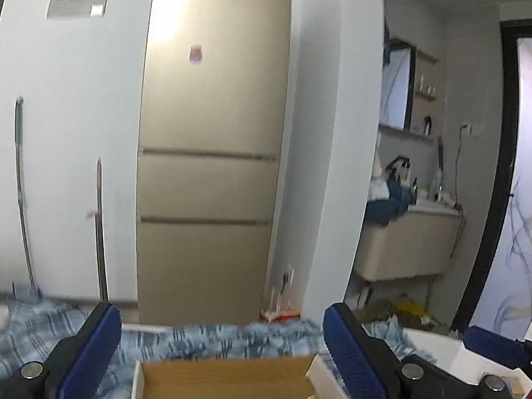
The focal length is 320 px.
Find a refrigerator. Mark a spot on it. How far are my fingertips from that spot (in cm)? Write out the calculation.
Where the fingertips would meet: pixel (222, 303), depth ≈ 13.1 cm
Refrigerator: pixel (215, 76), depth ≈ 101.7 cm
Forward = object depth - fingertip depth = 101.7 - 13.1 = 88.6 cm
Right of the fingertips ≈ -2.4 cm
Down from the fingertips ≈ -54.2 cm
Distance = √(forward² + right² + down²) = √(88.6² + (-2.4)² + (-54.2)²) = 103.9 cm
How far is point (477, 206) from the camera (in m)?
1.548
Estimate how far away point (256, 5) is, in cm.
95.7
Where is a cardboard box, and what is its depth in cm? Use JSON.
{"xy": [224, 395], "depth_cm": 35.8}
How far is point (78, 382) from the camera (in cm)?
7.2
